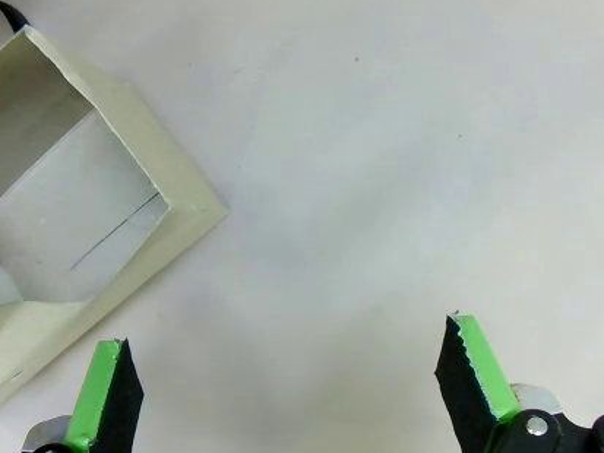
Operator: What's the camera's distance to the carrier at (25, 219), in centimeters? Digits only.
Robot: 24.6
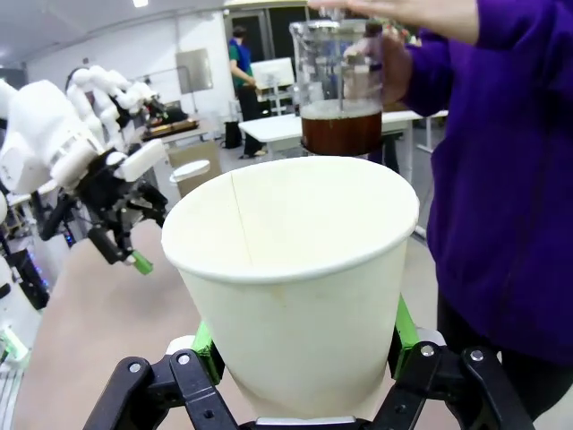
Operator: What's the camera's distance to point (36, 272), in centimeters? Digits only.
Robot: 177.4
